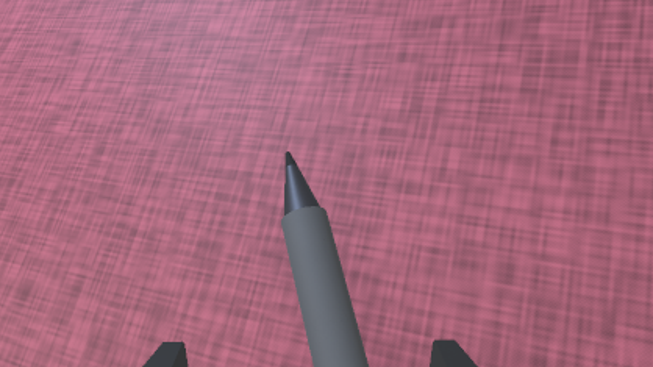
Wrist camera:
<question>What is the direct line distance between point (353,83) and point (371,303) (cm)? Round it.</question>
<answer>9 cm</answer>
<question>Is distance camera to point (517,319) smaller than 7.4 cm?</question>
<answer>no</answer>
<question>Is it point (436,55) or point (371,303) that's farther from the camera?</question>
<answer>point (436,55)</answer>
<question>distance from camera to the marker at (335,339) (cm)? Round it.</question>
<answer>14 cm</answer>
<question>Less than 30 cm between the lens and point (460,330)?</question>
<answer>yes</answer>
